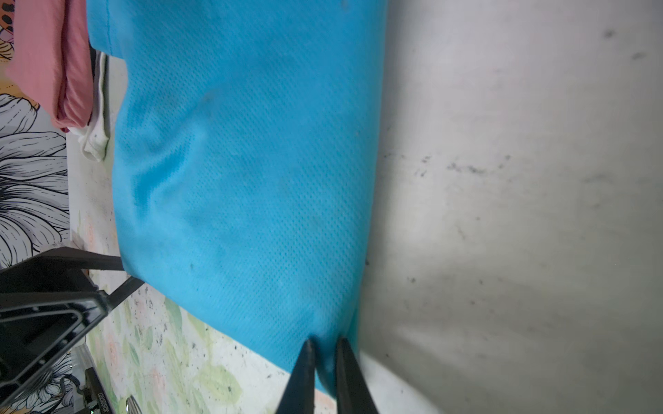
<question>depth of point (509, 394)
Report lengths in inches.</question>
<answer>Point (509, 394) sits about 2.9 inches away.</answer>
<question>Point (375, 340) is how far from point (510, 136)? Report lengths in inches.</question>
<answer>About 3.3 inches.</answer>
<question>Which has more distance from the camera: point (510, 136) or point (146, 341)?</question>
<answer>Point (146, 341) is deeper.</answer>
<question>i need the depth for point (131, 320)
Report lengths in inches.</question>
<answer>Close to 11.5 inches.</answer>
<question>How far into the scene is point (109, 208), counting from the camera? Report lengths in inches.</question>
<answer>The depth is 12.5 inches.</answer>
